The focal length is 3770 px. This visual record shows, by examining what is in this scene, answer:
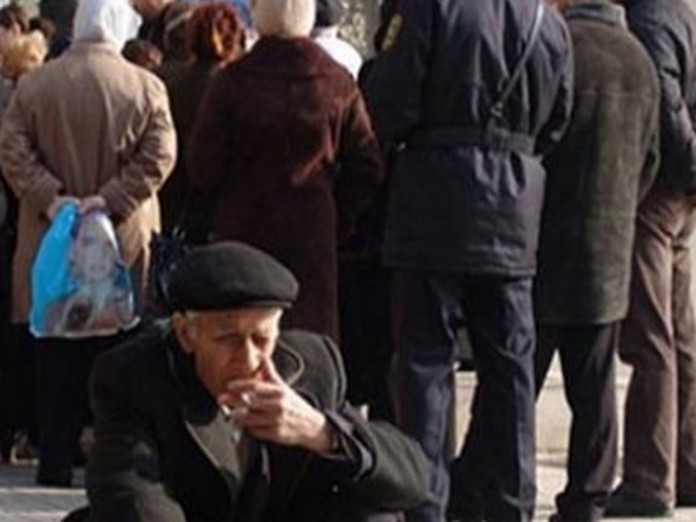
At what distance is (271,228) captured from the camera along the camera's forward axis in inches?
502

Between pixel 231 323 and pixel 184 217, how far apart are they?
540cm

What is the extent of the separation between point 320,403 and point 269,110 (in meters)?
4.62

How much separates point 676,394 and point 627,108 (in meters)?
1.28

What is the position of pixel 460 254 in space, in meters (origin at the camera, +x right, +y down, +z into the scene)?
(0.36, -0.02, 12.12)

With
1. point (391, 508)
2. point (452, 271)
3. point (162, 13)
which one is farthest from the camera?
point (162, 13)

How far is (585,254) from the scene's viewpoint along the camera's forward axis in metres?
12.9

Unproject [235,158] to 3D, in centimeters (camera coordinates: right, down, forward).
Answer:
(-38, -35, 1278)

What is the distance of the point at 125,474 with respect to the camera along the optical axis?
7.94m

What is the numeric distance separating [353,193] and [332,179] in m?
0.09

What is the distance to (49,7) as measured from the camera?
16.2 meters

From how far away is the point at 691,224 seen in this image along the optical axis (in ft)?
45.3

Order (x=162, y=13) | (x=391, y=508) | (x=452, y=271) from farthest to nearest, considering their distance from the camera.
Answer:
(x=162, y=13) → (x=452, y=271) → (x=391, y=508)

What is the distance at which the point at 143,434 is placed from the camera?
8015 millimetres

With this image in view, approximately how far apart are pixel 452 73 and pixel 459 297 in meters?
0.74

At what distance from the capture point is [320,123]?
500 inches

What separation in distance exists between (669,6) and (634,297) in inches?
41.7

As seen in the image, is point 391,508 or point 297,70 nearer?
point 391,508

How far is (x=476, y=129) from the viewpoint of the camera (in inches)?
480

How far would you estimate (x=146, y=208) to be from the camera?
13650mm

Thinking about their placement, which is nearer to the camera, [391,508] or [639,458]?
[391,508]

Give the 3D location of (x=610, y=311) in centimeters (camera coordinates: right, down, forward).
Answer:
(90, 17, 1295)

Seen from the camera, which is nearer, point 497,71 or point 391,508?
point 391,508
